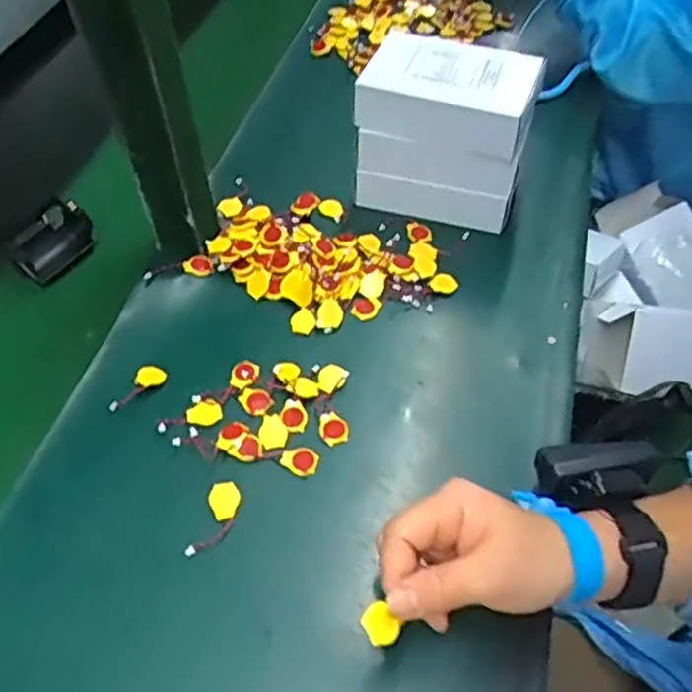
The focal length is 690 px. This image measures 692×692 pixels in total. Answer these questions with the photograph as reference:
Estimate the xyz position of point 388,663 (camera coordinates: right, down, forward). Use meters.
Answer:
(0.025, 0.183, 0.398)

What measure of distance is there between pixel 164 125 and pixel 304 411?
0.231 m

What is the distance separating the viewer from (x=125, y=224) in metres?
0.616

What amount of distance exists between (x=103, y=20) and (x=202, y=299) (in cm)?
21.9

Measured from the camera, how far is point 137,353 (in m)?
0.535

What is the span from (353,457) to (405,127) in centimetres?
27.9

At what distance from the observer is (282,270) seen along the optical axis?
0.578m

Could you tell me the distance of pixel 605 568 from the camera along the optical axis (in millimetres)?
385

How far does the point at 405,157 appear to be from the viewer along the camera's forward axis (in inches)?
23.41

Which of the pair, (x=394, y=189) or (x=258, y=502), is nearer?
(x=258, y=502)

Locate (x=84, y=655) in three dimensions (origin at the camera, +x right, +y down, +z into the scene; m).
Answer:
(-0.151, 0.178, 0.398)

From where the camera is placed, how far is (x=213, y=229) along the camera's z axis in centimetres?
60.6

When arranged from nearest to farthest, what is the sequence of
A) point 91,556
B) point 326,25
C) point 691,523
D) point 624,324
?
point 691,523, point 91,556, point 624,324, point 326,25

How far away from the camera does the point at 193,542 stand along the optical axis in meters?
0.441

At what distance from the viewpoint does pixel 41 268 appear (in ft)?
1.986

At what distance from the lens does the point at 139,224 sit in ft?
2.014

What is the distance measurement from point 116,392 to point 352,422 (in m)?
0.177

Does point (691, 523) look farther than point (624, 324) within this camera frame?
No

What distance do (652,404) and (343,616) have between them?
0.398 metres

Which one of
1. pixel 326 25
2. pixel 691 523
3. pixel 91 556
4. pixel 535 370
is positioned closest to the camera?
pixel 691 523

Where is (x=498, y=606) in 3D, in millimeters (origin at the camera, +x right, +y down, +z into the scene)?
(81, 139, 367)

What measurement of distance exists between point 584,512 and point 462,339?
179 millimetres

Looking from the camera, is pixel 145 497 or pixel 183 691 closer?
pixel 183 691
